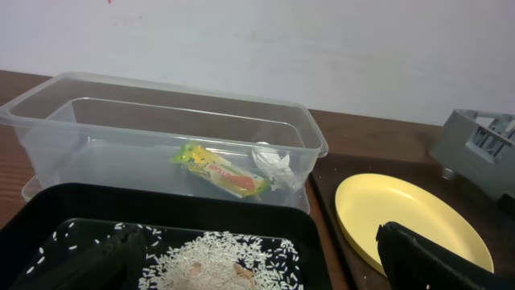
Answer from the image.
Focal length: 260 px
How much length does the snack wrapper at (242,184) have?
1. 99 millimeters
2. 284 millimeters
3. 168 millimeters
1

